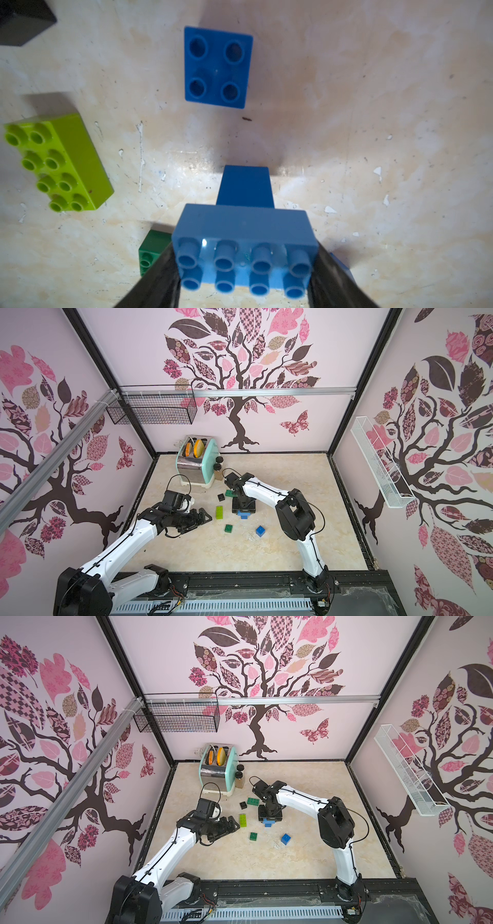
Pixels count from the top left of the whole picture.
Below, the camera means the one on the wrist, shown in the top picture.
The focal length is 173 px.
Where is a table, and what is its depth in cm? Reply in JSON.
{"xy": [373, 107], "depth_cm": 10.5}
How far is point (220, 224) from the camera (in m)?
0.080
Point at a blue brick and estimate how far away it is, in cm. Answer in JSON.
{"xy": [245, 186], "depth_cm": 10.7}
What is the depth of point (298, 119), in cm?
11.0
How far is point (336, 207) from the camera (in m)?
0.137
